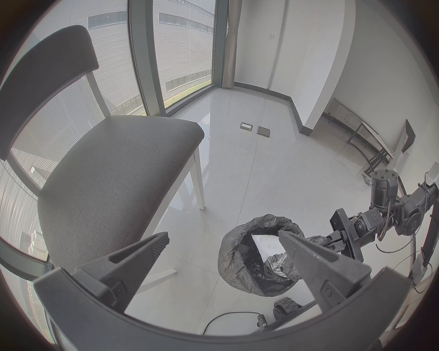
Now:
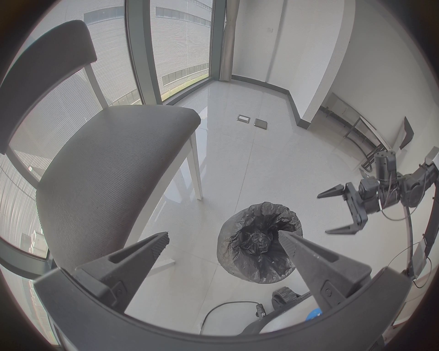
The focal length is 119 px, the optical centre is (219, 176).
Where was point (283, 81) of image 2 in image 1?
[285, 88]
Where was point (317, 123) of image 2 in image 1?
[319, 130]
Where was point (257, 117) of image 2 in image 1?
[259, 125]
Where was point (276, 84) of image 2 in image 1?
[278, 91]
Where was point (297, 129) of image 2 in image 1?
[299, 136]
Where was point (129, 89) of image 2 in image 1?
[132, 94]
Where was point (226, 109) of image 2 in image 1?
[228, 116]
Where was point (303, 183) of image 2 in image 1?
[306, 192]
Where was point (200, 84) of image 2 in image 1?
[203, 91]
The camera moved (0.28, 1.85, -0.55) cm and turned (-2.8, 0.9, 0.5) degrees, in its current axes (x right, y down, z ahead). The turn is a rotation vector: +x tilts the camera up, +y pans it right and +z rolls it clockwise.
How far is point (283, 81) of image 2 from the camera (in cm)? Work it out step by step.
Match in image 1: (285, 88)
Lens distortion: too large to triangulate
Depth by eye ~ 164.1 cm
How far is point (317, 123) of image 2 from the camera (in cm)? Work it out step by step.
Match in image 1: (319, 130)
Lens distortion: too large to triangulate
Depth by eye ~ 127.3 cm
